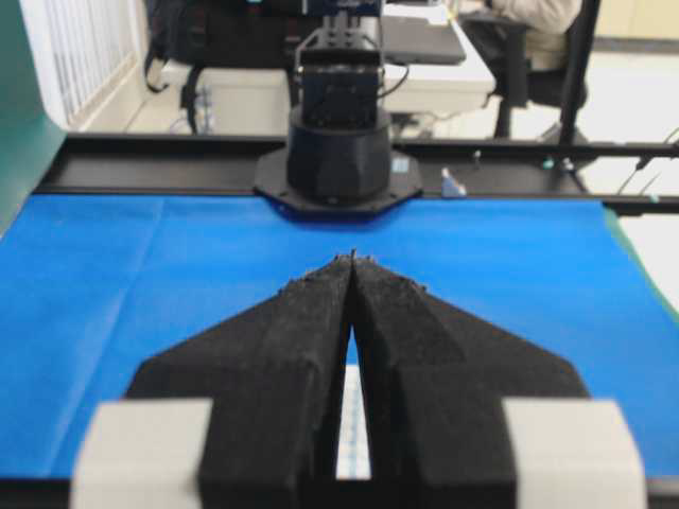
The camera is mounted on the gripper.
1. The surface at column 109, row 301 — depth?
0.646 m
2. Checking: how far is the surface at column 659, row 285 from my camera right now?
0.688 m
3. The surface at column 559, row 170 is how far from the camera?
0.922 m
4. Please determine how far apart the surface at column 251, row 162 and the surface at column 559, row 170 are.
0.423 m
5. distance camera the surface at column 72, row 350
0.582 m
